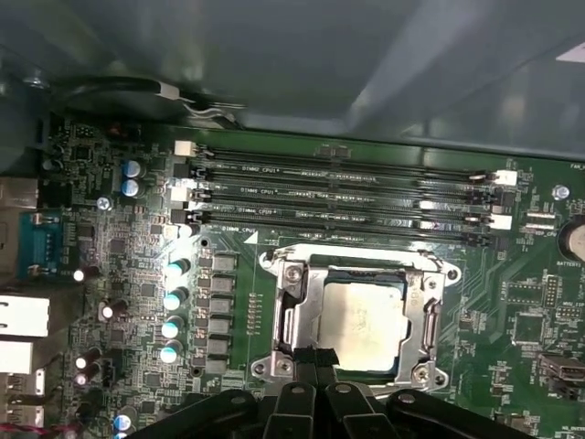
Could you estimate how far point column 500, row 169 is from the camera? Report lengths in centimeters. Roughly 18.5cm.
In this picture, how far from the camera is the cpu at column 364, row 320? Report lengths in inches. Roughly 7.1in.
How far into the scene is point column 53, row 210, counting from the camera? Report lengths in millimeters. Roughly 177mm.
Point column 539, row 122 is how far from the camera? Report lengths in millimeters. Roughly 130mm.
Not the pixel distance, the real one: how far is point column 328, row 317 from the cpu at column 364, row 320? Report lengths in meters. Roughly 0.018m.
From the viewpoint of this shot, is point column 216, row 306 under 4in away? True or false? False.
